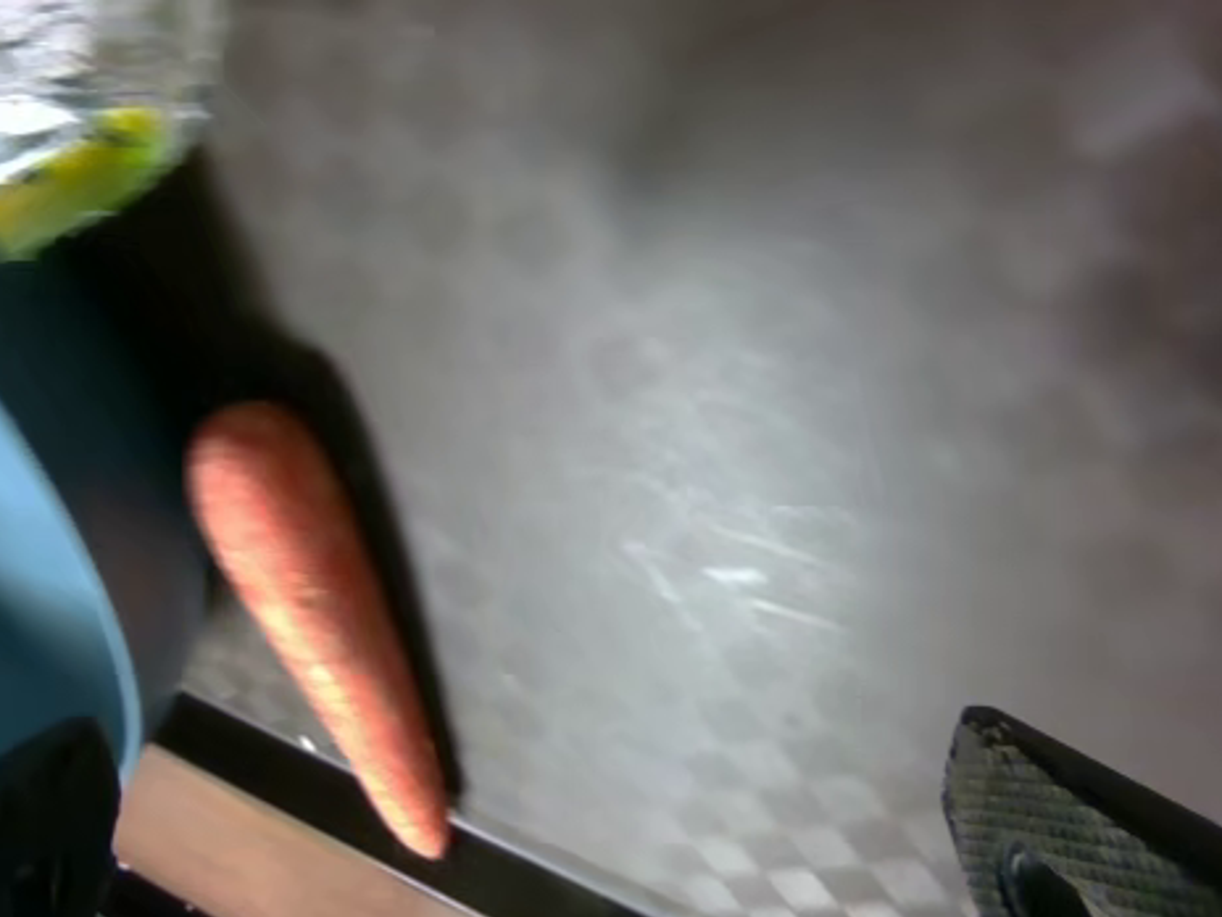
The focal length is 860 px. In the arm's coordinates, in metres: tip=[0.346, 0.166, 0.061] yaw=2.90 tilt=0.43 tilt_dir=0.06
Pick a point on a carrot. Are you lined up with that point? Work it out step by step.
Carrot: pixel (269, 501)
Where the gripper would land: (675, 478)
Offset right in the image ≈ -0.074 m
Offset up in the image ≈ -0.013 m
Image right, in the arm's axes = (cos(yaw), sin(yaw)) = (cos(2.90), sin(2.90)) = (-0.971, 0.239)
Image up, in the arm's axes = (-sin(yaw), cos(yaw)) = (-0.239, -0.971)
Move = offset right * image right + offset up * image up = -0.074 * (-0.971, 0.239) + (-0.013) * (-0.239, -0.971) = (0.075, -0.005) m
Goal = tip + move = (0.346, 0.166) + (0.075, -0.005) = (0.421, 0.161) m
Distance to move = sqrt(0.075^2 + (-0.005)^2) = 0.075 m
Lined up (within 0.02 m)? 0.075 >= 0.02, so no
